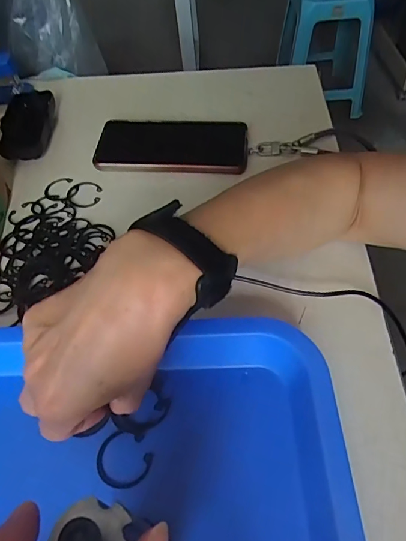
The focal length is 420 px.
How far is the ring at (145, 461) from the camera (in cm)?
27.9
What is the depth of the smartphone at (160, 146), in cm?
45.9
